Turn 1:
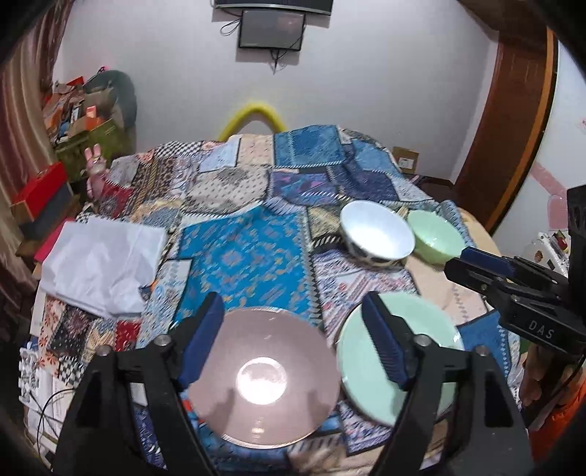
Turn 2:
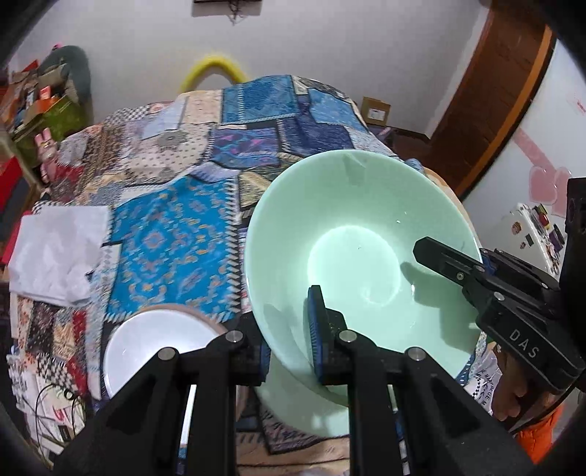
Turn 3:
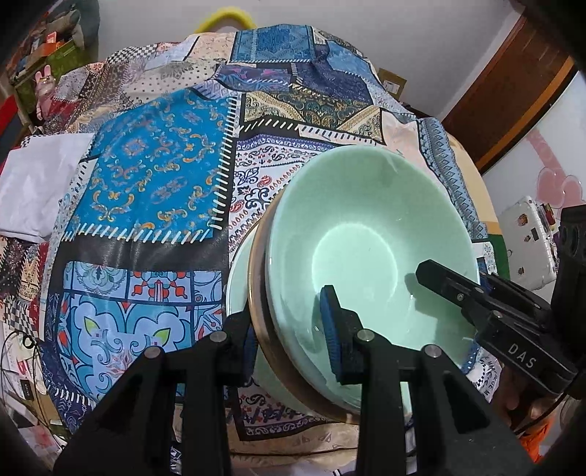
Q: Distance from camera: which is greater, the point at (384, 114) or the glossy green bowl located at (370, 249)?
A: the point at (384, 114)
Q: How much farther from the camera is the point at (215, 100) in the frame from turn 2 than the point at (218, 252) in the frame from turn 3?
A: 45.8 cm
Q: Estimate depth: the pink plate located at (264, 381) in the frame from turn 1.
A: roughly 21.8 cm
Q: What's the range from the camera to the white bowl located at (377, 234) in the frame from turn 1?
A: roughly 41.9 cm
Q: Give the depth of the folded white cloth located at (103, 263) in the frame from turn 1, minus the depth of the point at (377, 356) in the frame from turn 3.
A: 37.9 cm
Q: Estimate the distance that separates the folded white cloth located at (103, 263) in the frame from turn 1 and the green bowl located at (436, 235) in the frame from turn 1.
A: roughly 84.5 cm
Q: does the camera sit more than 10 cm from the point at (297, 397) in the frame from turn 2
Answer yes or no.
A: yes
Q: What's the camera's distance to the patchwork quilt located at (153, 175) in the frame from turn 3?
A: roughly 21.1 cm
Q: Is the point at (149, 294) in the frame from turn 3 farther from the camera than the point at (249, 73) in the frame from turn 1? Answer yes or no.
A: no
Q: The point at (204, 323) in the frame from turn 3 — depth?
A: roughly 16.6 cm
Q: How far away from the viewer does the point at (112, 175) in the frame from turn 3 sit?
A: roughly 19.1 cm
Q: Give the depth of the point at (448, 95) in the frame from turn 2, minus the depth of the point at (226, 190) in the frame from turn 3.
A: 129.2 cm
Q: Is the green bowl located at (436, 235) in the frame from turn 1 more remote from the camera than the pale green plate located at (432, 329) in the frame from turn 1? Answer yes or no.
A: yes
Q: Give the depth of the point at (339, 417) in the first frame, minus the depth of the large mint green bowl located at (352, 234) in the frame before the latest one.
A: 3.6 cm
